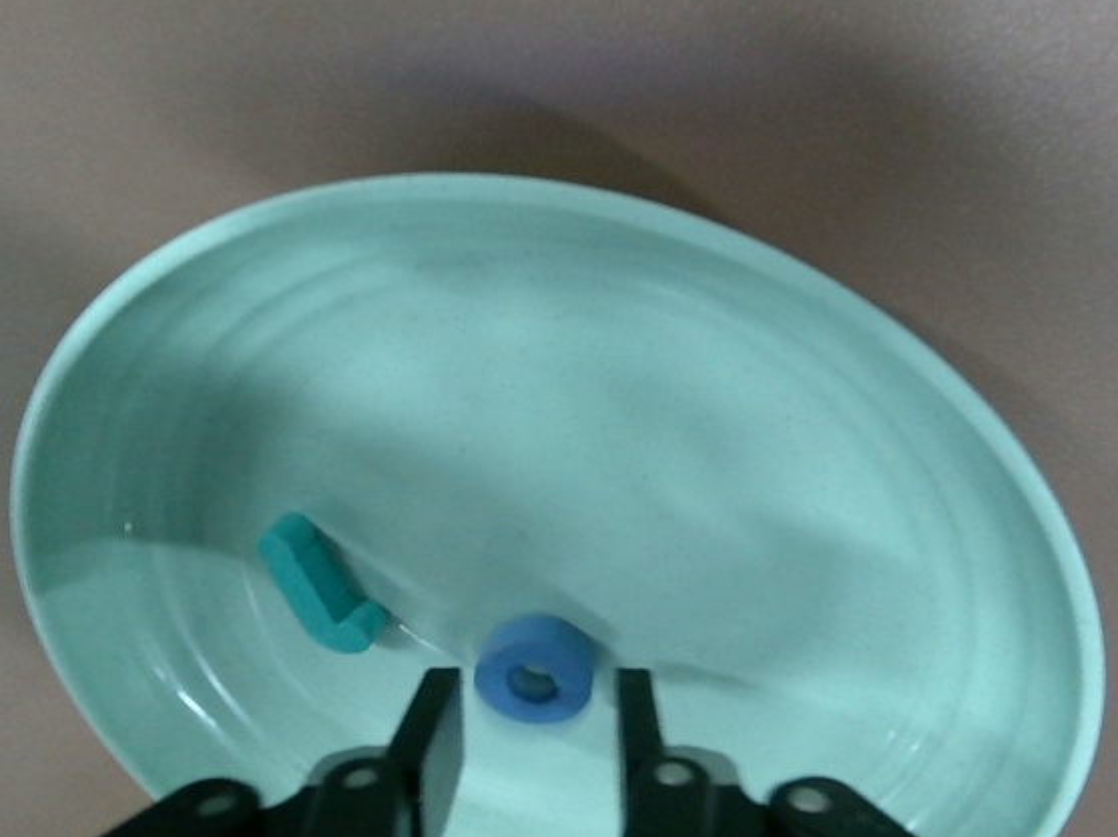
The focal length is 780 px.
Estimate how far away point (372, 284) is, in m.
0.128
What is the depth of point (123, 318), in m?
0.121
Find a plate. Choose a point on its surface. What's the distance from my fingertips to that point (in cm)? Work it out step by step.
Where the fingertips would meet: pixel (535, 712), depth ≈ 16.4 cm
Plate: pixel (575, 404), depth ≈ 13.7 cm
Forward = object depth - fingertip depth = 13.7 - 16.4 = -2.7 cm
Right of the fingertips ≈ 0.9 cm
Down from the fingertips ≈ -6.5 cm
Straight-line distance = √(forward² + right² + down²) = √((-2.7)² + 0.9² + (-6.5)²) = 7.1 cm
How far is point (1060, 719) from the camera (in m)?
0.127
